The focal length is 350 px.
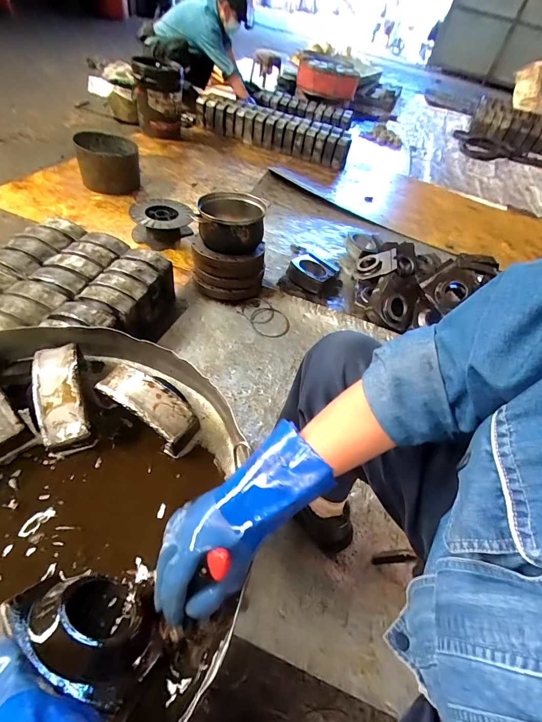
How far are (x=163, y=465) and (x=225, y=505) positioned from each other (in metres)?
0.207

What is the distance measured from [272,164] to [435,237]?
1.092 m

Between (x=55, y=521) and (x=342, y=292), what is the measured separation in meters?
1.245

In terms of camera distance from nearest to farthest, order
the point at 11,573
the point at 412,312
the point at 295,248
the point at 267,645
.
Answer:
1. the point at 11,573
2. the point at 267,645
3. the point at 412,312
4. the point at 295,248

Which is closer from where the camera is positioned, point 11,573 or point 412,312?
point 11,573

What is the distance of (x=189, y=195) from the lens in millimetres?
1833

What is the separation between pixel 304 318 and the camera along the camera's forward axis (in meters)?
1.264

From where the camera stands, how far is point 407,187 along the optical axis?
7.619 feet

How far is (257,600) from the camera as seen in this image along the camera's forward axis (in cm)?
70.3

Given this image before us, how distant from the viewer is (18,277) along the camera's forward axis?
40.04 inches

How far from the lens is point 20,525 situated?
17.74 inches

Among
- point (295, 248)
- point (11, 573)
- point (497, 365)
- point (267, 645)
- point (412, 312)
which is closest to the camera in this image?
point (497, 365)

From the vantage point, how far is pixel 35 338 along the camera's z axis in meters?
0.595

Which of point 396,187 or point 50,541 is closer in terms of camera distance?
point 50,541

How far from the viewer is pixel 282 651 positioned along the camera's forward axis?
65.7cm

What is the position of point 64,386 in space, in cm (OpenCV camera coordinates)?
(-30.3, 3.7, 51.5)

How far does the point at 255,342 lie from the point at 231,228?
37.5 centimetres

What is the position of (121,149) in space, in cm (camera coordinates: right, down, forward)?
(-78.0, -110.3, 182.3)

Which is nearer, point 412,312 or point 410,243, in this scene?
point 412,312

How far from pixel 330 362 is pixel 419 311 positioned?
97.5 cm

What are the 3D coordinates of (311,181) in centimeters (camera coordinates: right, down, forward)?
(23.8, -106.4, 207.0)

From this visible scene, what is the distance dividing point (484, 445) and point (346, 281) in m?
1.320

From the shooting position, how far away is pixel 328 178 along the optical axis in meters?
2.181
